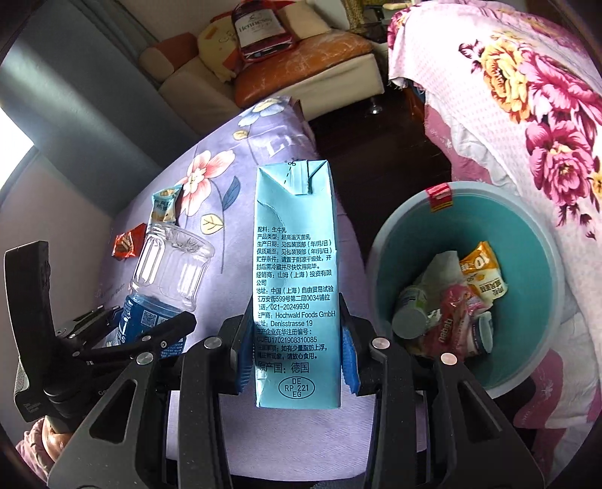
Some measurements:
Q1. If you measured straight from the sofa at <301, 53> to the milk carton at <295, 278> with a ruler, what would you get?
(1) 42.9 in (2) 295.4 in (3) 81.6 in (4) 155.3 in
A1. (1) 42.9 in

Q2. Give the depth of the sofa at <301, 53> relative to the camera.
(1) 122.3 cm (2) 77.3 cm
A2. (2) 77.3 cm

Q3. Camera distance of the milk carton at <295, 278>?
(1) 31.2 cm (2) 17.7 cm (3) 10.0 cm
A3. (3) 10.0 cm

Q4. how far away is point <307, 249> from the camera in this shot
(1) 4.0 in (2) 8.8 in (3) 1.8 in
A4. (1) 4.0 in

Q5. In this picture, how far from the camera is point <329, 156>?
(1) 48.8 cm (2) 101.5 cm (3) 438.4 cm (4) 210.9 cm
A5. (2) 101.5 cm

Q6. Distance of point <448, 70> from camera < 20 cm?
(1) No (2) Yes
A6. (1) No

